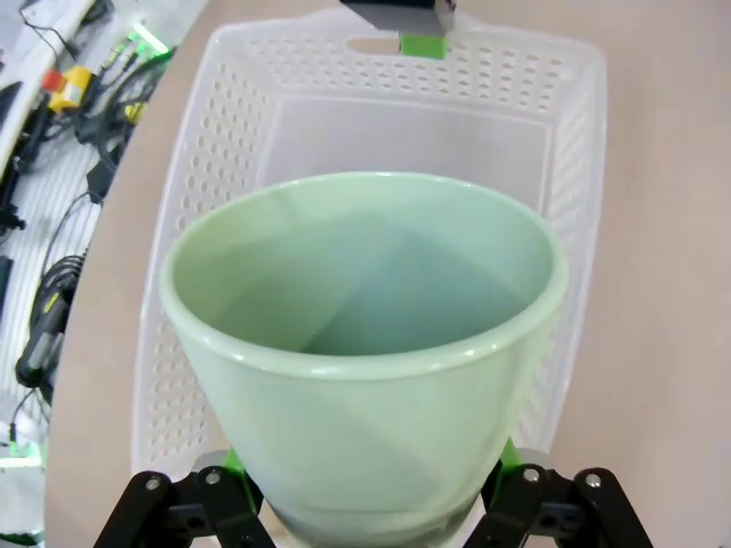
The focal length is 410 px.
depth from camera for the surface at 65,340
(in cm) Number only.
32.4

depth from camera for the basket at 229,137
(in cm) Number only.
23.8

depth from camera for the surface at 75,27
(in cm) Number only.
59.9

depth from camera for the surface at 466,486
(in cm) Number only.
8.6

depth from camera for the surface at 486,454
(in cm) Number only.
8.1

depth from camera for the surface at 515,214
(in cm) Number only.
9.7

